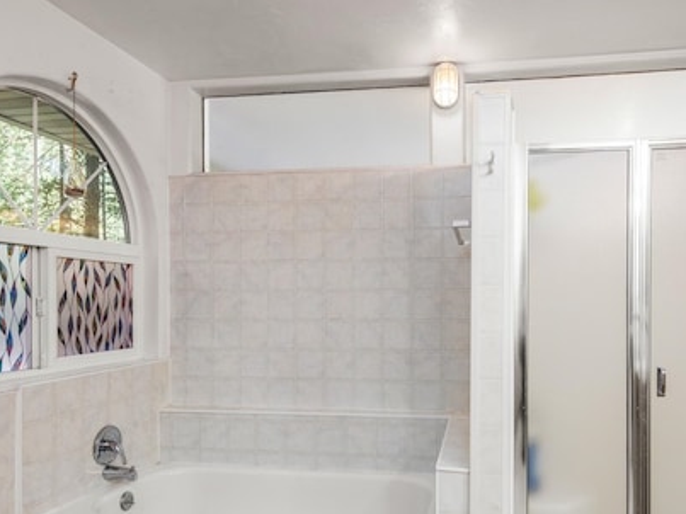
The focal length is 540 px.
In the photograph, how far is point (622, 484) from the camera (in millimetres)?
1747

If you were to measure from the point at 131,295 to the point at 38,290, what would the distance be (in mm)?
585

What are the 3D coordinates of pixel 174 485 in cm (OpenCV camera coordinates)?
(-87, 120, 288)

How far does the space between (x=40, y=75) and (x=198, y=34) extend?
0.68 m

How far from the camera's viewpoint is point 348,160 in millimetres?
3049

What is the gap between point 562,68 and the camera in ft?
8.90

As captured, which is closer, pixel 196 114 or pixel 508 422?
pixel 508 422

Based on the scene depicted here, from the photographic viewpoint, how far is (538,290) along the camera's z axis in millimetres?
1853

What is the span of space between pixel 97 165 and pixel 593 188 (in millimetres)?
2384

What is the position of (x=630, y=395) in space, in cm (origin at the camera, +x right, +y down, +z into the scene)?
(102, 49, 175)

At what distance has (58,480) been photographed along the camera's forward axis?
94.2 inches

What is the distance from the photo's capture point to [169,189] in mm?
3249

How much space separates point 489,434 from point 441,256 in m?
1.17

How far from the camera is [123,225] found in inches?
121

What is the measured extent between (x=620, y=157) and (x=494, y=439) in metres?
1.09

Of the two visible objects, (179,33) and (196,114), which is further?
(196,114)

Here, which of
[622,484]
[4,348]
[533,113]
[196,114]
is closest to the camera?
[622,484]

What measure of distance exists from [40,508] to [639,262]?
253 centimetres

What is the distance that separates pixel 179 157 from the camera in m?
3.24

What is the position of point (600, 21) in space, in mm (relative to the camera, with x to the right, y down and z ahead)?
(1136, -1038, 2300)

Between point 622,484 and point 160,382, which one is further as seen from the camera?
point 160,382

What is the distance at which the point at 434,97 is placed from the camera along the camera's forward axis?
9.16ft

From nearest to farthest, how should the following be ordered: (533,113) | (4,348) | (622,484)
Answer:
(622,484) < (4,348) < (533,113)
